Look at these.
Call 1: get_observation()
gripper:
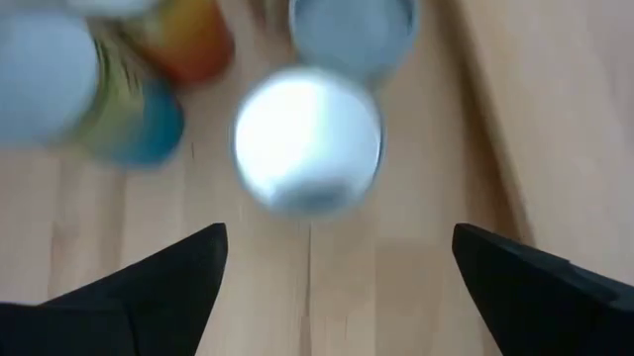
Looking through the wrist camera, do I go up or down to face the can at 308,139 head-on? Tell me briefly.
I'd say up.

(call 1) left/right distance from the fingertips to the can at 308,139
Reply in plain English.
0.5 inches to the left to line up with the can at 308,139.

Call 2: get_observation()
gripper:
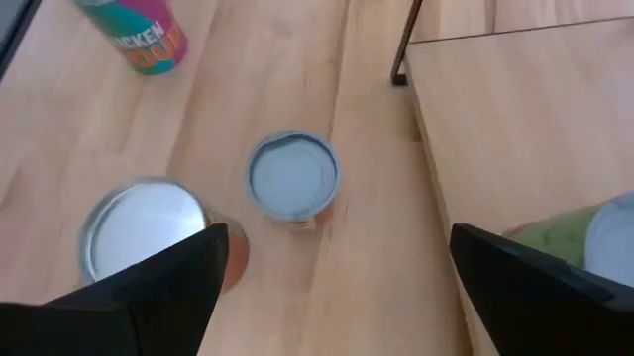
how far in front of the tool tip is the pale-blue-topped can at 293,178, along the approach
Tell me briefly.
4.4 inches along the approach axis.

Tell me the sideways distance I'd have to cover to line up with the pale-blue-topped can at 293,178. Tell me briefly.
Best guess: 1.0 inches to the left.

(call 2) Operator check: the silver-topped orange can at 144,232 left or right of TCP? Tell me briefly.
Left, judging by the image.

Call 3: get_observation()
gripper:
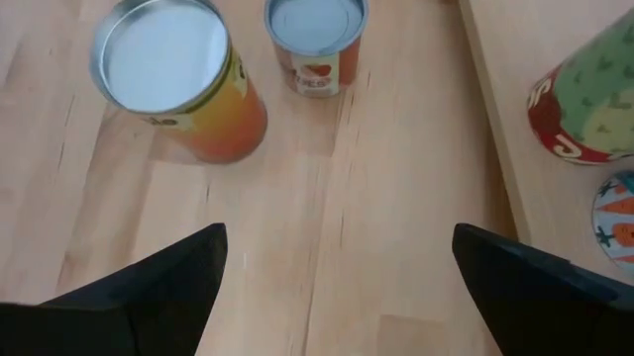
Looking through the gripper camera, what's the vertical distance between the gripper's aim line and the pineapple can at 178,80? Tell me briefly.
Just 1.8 inches up.

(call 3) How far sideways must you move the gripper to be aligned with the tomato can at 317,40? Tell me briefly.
Probably 0.4 inches to the left.

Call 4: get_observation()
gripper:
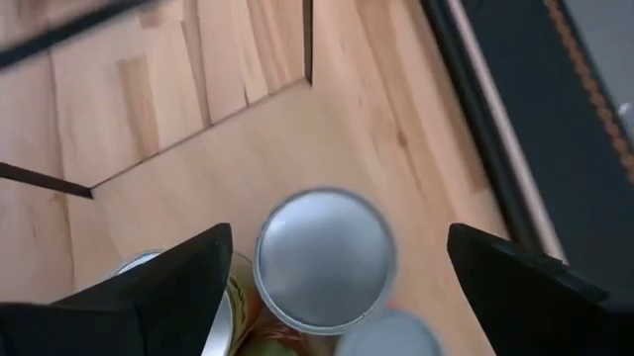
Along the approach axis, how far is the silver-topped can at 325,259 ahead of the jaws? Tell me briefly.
The silver-topped can at 325,259: 1.5 inches.

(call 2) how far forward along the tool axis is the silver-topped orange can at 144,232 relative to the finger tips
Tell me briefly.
2.0 inches from the fingertips.

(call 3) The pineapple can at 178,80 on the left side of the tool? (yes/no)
Yes

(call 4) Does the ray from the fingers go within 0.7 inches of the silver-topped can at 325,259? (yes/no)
No

